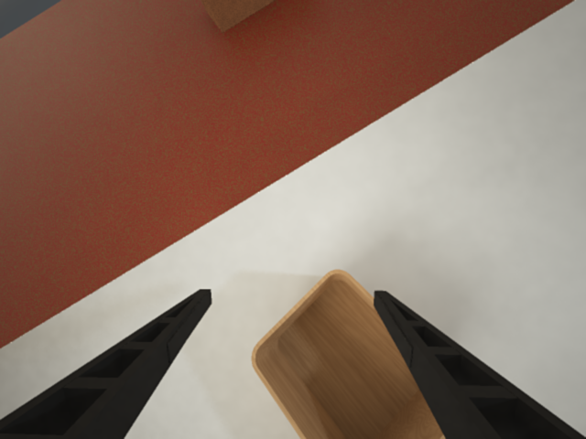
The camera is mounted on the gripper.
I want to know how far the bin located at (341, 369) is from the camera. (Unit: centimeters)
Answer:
19.5 cm
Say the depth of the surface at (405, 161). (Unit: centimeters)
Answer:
24.6 cm
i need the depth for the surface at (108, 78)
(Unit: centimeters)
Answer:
202.7 cm
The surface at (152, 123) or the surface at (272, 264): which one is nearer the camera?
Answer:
The surface at (272, 264)
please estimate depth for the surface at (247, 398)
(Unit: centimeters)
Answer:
20.5 cm
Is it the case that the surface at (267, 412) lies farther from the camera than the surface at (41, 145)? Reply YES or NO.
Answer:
NO
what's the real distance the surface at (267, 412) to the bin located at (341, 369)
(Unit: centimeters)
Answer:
7.3 cm
